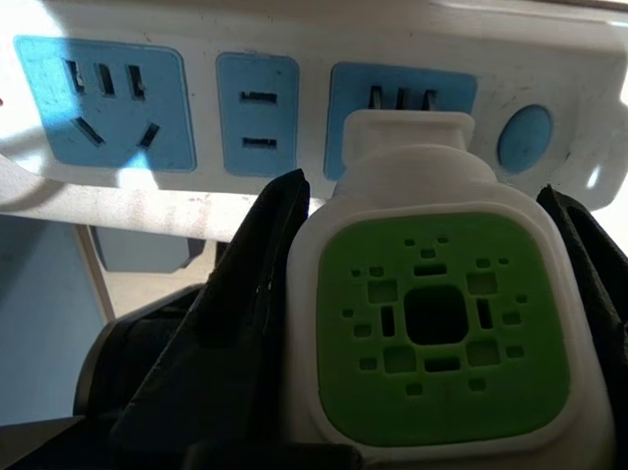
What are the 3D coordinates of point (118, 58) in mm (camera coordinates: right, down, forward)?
(-45, -41, 126)

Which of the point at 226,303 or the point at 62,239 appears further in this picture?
the point at 62,239

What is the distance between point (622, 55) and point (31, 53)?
0.139m

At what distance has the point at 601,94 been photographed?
120 millimetres

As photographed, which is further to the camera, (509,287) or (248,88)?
(248,88)

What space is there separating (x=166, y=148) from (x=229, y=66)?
3.1 centimetres

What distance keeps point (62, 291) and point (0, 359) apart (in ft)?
0.688

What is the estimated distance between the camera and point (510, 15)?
11.9 centimetres

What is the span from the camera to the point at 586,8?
125 millimetres

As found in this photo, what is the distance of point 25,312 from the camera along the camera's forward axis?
43.42 inches

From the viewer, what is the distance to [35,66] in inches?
5.09

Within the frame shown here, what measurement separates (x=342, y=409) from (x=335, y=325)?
0.013m

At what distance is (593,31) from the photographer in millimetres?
117

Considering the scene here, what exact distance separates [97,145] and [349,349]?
99 mm

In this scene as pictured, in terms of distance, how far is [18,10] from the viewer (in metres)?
0.122

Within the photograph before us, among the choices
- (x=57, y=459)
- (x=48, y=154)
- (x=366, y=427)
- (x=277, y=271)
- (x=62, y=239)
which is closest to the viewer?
(x=366, y=427)

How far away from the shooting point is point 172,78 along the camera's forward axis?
12.8 centimetres

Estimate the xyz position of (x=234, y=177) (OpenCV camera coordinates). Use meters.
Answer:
(-0.021, -0.016, 0.146)

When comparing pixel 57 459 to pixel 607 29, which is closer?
pixel 607 29

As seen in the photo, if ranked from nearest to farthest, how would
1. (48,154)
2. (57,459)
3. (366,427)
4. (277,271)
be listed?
(366,427), (277,271), (48,154), (57,459)

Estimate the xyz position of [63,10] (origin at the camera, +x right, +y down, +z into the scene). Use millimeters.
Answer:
(-55, -50, 121)

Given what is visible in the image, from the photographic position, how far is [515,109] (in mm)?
124

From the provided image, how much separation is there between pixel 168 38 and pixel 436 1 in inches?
2.51
